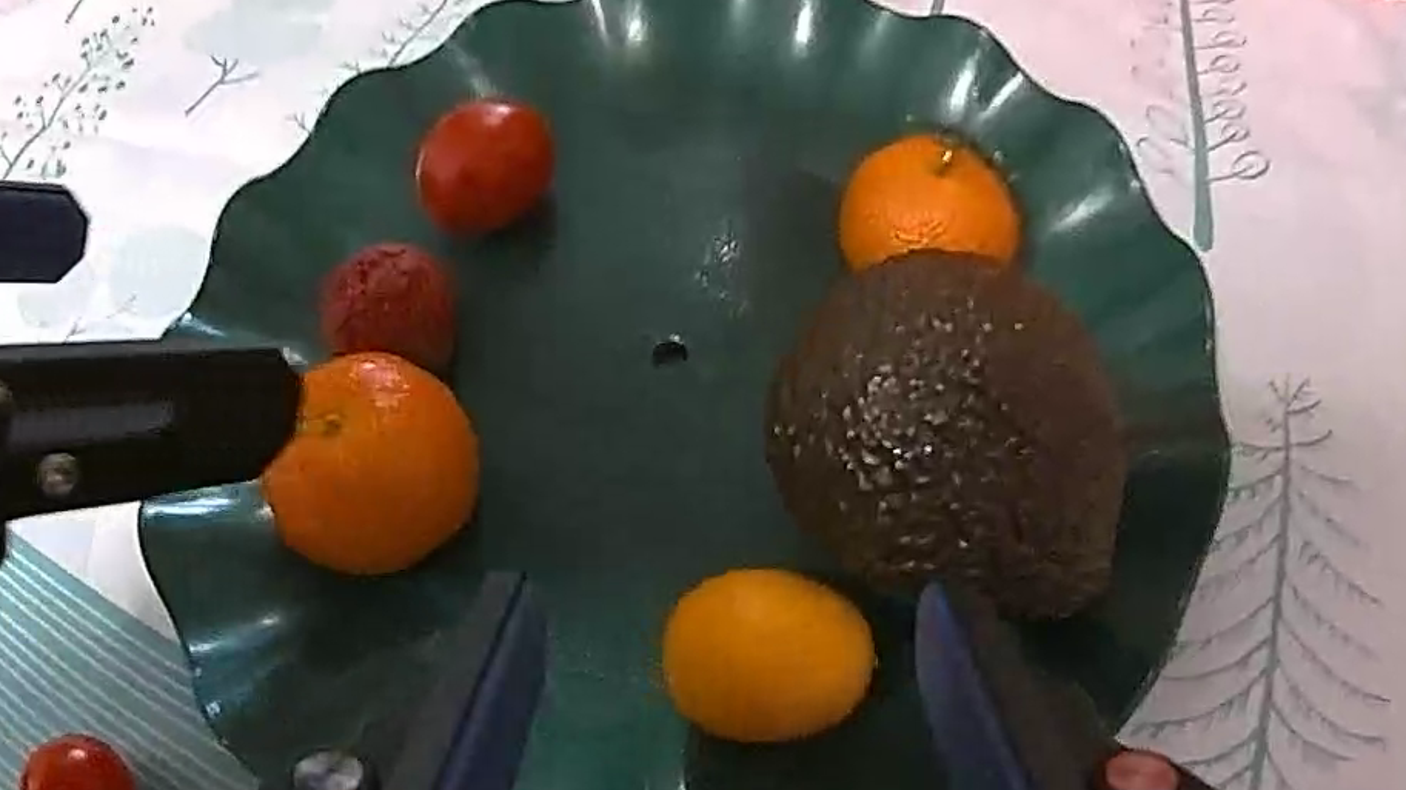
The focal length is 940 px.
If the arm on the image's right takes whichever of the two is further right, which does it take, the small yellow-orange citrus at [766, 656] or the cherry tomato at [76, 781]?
The small yellow-orange citrus.
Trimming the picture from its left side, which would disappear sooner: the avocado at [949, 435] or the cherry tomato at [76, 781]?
The cherry tomato.
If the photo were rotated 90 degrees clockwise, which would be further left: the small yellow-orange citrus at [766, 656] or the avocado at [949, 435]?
The small yellow-orange citrus.
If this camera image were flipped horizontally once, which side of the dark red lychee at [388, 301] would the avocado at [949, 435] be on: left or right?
Left.
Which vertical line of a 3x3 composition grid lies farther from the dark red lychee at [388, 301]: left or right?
Right.
